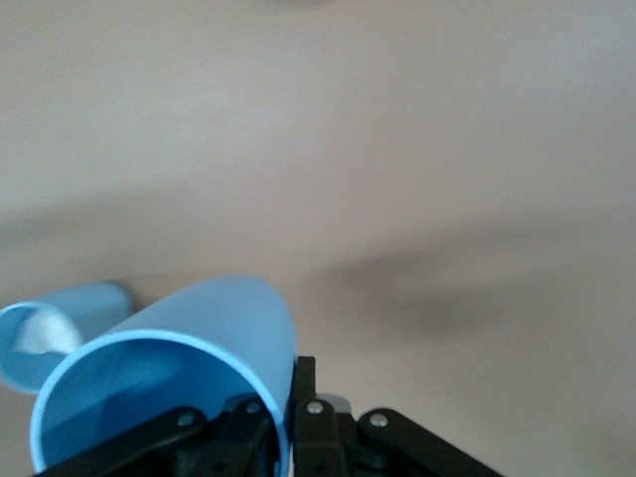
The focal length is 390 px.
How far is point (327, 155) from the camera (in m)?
0.376
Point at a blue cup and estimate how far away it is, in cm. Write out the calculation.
Pixel: (215, 342)
Opposite edges: (53, 372), (291, 377)
Apparent size = sqrt((291 - 53)**2 + (377 - 372)**2) = 238 px
Actual size ~ 7.3 cm
Depth = focal length * actual size / apparent size = 390 * 7.3 / 238 = 12.0 cm
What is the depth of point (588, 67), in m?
0.355
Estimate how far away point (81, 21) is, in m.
0.360
